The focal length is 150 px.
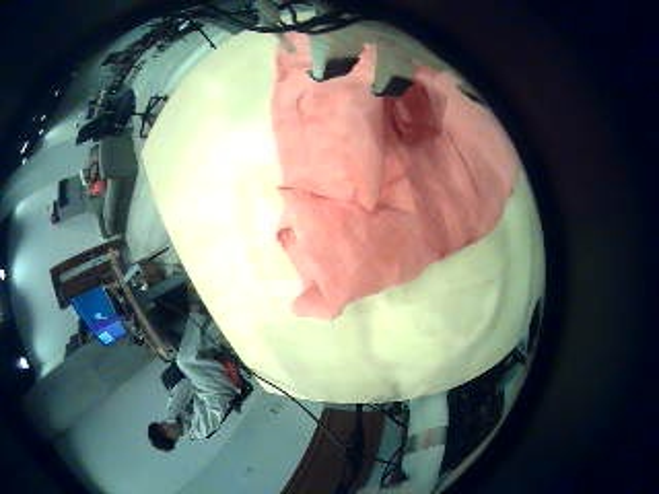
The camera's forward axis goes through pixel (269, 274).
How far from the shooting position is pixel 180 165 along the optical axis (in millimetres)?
217

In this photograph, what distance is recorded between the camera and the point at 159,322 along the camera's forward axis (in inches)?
57.39

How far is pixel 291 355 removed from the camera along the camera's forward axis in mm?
265

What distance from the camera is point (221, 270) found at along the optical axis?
0.263 meters

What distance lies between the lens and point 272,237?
0.626 ft

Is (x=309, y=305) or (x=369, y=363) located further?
(x=369, y=363)

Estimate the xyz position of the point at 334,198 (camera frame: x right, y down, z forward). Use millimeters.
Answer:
(56, -65, 119)

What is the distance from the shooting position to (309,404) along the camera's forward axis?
126.8 cm

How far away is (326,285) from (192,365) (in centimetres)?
116.0

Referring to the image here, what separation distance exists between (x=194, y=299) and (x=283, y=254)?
1.494 m

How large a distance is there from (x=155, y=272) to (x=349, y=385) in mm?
2712

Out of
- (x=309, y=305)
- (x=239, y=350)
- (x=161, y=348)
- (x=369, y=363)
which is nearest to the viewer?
(x=309, y=305)

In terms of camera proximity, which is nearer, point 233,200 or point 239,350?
point 233,200

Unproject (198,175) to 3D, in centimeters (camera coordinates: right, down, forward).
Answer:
(-11.3, -15.7, 20.7)

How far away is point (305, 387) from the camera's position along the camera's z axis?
0.292 metres

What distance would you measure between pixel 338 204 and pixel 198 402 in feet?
4.636

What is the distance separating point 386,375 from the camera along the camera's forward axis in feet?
0.602

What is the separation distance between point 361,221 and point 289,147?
0.098 m

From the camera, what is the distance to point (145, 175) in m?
1.551

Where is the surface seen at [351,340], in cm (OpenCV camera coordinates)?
(11.7, 9.5, 19.3)

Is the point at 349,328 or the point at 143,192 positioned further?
the point at 143,192

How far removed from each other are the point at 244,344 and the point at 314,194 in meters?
0.325

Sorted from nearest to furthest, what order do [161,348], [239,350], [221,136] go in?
[221,136]
[239,350]
[161,348]
